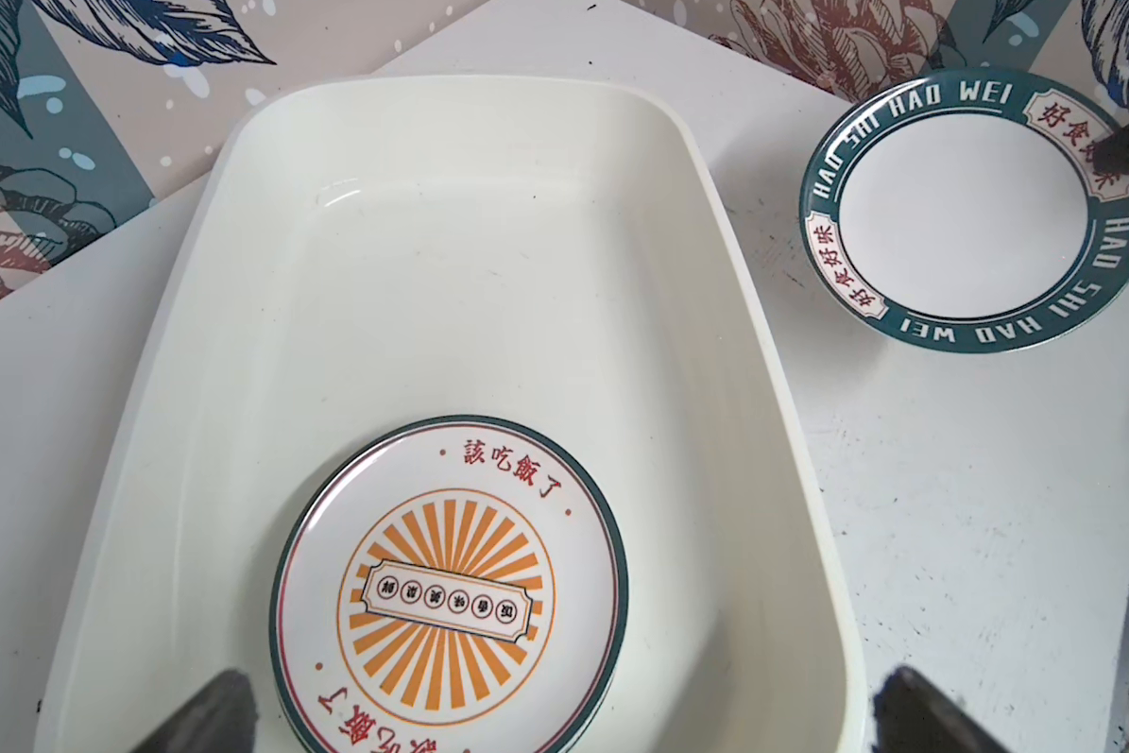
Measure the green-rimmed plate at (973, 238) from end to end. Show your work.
Actual size ≈ 17.2 cm
Edges: (916, 80), (1035, 343)
Apparent size = √((1035 − 916)² + (343 − 80)²) = 289 px
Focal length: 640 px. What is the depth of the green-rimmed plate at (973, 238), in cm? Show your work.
Distance from the camera = focal length × actual size / apparent size = 640 × 17.2 / 289 = 38.1 cm
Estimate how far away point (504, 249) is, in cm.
49.9
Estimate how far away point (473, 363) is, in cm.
44.0
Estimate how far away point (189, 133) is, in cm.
52.6
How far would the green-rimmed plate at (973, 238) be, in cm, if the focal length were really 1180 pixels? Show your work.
Distance from the camera = focal length × actual size / apparent size = 1180 × 17.2 / 289 = 70.2 cm
